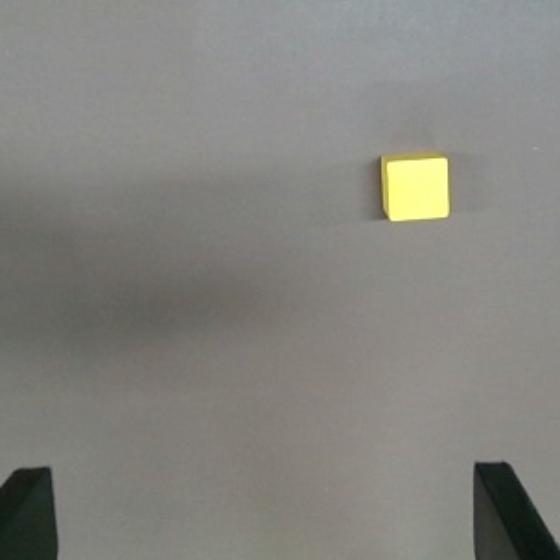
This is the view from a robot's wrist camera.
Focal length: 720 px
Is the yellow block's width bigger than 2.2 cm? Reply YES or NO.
YES
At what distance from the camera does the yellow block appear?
58.2 cm
